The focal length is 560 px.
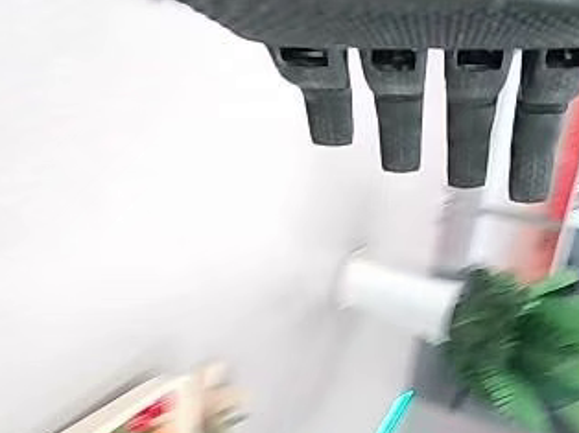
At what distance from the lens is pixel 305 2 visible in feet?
0.231

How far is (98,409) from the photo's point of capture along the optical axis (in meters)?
1.269

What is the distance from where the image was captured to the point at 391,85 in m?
0.130

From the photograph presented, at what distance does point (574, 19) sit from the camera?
6.5 cm

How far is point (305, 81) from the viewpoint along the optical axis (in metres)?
0.143

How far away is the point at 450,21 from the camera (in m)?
0.071

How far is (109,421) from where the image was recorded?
1.209 m

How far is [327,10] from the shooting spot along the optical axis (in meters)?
0.073
